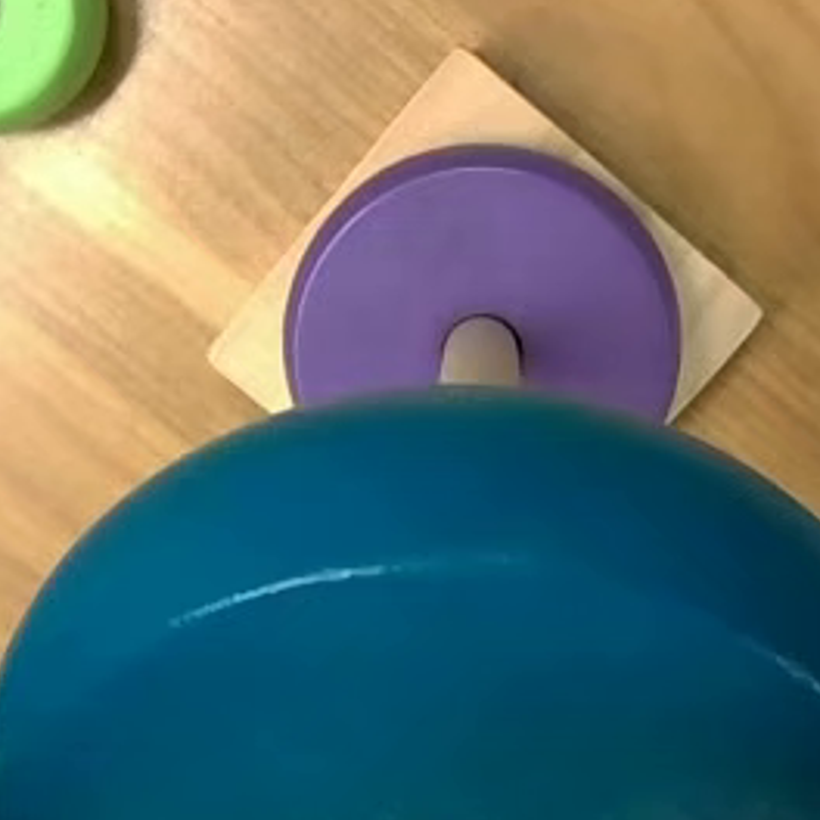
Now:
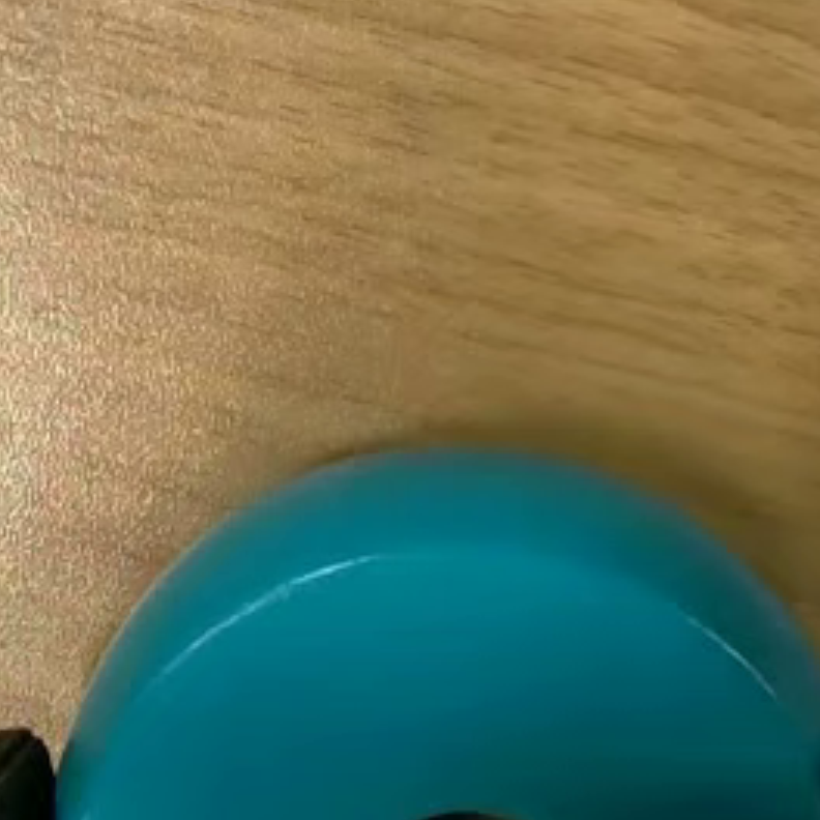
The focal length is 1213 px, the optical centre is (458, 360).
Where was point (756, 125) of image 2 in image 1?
out of view
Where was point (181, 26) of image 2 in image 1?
out of view
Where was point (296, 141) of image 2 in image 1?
out of view
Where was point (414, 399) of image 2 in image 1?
out of view
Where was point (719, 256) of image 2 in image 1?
out of view
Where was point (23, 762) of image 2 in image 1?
on the gripper
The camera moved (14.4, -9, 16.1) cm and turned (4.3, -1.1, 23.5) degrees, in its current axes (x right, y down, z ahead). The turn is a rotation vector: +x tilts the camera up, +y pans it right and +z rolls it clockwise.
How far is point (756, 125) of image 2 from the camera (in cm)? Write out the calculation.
Same point in image 1: out of view, so can't triangulate
Depth by eye ≈ 9.6 cm
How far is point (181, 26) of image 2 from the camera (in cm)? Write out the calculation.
Same point in image 1: out of view, so can't triangulate
Depth by eye ≈ 9.3 cm
